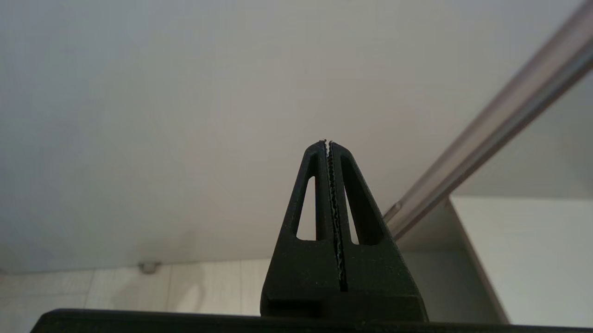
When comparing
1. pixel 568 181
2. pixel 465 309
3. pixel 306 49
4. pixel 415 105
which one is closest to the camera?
pixel 306 49

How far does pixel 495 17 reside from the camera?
35.1cm

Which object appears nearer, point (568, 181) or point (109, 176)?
point (109, 176)

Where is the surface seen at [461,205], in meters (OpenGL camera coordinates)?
(0.339, -0.077, -0.617)

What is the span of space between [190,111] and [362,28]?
0.241 meters

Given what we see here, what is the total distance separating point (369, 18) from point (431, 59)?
0.114 m

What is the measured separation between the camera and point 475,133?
0.526 metres

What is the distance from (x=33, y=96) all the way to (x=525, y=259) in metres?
0.823

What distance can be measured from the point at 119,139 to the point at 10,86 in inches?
4.86

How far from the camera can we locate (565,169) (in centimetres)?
61.7

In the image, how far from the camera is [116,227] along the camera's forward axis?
0.612m

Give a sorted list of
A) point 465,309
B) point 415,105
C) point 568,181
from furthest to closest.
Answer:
point 465,309, point 568,181, point 415,105

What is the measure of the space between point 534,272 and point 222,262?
2.331ft

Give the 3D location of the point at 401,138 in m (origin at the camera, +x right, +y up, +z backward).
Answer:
(0.180, 0.051, -0.518)

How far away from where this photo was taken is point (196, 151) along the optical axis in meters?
0.464

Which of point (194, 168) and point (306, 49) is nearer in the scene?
point (306, 49)

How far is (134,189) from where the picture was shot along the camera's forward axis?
511 mm

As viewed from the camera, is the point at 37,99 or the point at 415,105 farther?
the point at 415,105

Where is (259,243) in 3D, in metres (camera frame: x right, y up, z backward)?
(-0.102, -0.194, -0.771)

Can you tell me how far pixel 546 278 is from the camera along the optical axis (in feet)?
1.806

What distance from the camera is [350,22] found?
1.086ft

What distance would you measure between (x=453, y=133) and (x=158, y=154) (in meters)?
0.497

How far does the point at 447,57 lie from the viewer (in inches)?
15.27
